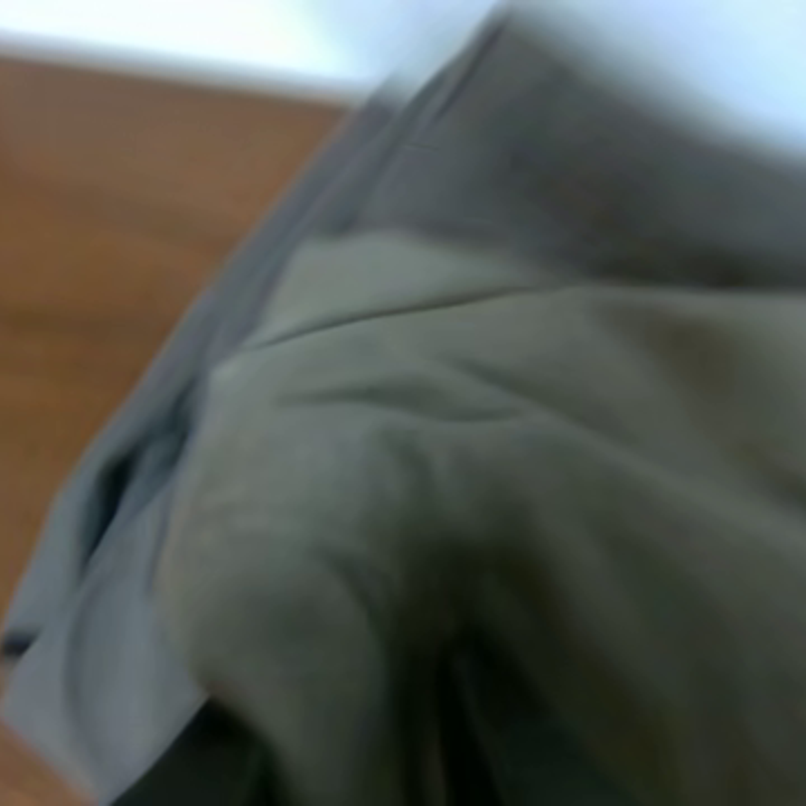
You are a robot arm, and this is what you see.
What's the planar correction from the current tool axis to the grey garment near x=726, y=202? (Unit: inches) Right by 4.6in, up by 1.1in.
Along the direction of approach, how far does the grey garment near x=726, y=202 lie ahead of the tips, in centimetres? About 17.3cm.
